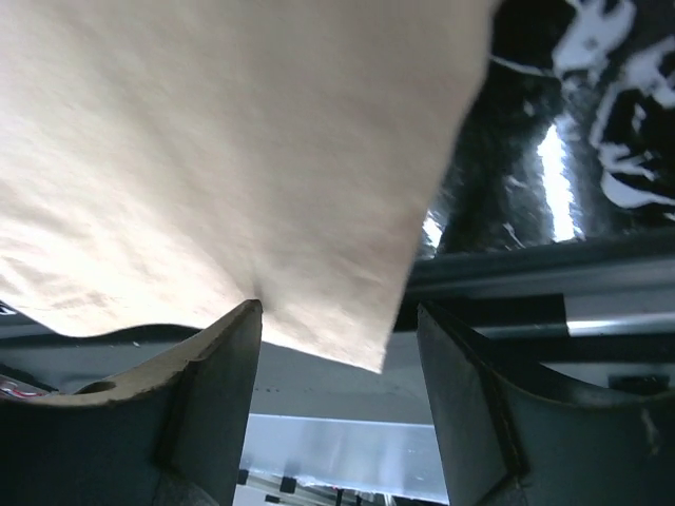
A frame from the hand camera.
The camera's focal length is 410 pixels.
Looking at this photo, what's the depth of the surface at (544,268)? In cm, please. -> 13.1 cm
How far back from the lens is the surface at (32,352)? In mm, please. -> 309 mm
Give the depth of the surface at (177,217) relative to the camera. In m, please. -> 0.126 m
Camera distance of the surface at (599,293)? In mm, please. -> 131 mm
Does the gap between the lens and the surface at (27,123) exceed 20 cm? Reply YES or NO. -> NO
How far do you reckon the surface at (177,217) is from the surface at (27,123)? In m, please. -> 0.043 m
